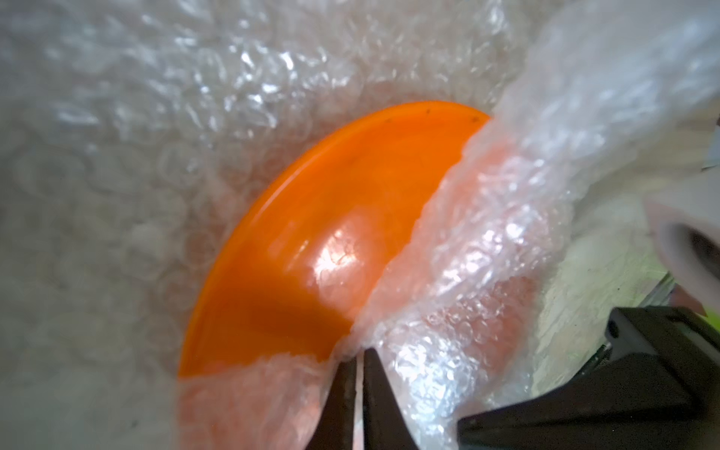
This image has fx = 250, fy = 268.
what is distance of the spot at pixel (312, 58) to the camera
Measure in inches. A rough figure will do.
Around 3 in.
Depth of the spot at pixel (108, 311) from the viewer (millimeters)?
The spot at pixel (108, 311) sits about 64 mm away.
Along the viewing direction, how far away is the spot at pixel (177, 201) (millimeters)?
Its depth is about 65 mm.
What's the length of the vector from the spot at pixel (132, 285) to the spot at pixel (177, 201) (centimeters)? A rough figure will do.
Looks like 2 cm.
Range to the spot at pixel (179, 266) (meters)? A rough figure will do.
I'd estimate 0.07 m.
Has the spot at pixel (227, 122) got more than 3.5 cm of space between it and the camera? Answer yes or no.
Yes.
